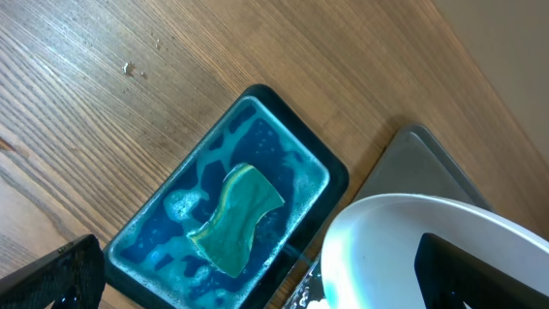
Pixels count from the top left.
- Would the sponge near 238,219 remain out ahead of the end effector after it moves 3.8 in forward?
(A) Yes
(B) No
- A
- Quick check: fingertips to the soap basin near 148,219, along the approach axis, how far?
(A) 17.4 in
(B) 8.2 in
(C) 37.1 in
- B
- hmm, the soap basin near 148,219... left of my hand or right?
(A) left
(B) right
- A
- How far should the hand move laterally to line up with the sponge near 238,219?
(A) 1.1 in left
(B) 1.1 in right
- A
